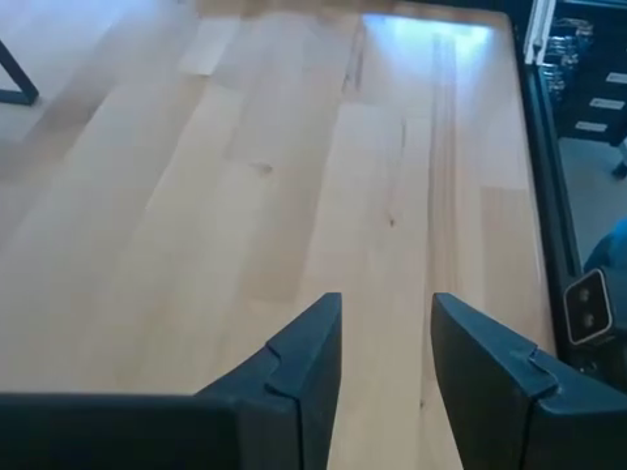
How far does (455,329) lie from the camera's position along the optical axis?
84 millimetres

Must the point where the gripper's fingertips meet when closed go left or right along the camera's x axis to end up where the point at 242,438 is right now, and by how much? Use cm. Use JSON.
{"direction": "left", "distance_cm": 2.5}

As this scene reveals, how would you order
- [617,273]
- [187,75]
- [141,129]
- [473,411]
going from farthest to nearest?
1. [187,75]
2. [141,129]
3. [617,273]
4. [473,411]

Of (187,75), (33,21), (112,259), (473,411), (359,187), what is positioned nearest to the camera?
(473,411)

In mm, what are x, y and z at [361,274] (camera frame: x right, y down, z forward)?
(37, 31, 324)

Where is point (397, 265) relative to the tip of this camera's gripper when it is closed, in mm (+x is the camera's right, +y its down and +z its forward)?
(48, 4, 219)

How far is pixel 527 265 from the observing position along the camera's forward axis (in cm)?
32.5

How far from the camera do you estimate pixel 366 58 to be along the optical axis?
1.554 feet

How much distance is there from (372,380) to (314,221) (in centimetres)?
13.7

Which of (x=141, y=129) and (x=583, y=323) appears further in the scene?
(x=141, y=129)

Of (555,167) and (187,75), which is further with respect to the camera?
(187,75)

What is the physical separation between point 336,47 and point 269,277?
300 mm

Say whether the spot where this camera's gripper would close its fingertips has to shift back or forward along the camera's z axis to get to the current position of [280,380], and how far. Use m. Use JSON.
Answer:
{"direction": "back", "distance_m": 0.046}

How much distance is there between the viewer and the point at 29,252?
34.4 centimetres

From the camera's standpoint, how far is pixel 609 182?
4.491ft

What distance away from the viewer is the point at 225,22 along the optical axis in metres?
0.515

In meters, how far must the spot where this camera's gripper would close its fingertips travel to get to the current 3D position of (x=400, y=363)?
0.194

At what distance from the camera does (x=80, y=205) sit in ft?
1.209

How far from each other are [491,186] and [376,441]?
0.239m

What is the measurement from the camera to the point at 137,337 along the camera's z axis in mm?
303

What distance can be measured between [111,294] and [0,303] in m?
0.078

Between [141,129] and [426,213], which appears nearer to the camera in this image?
[426,213]

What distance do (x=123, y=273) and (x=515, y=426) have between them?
1.055ft

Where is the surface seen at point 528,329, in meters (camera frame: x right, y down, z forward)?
(0.157, 0.069, 0.296)

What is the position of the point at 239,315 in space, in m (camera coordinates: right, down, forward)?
(-0.052, 0.058, 0.309)

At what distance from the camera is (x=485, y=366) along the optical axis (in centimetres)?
7.0

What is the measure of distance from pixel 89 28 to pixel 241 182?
0.307 metres
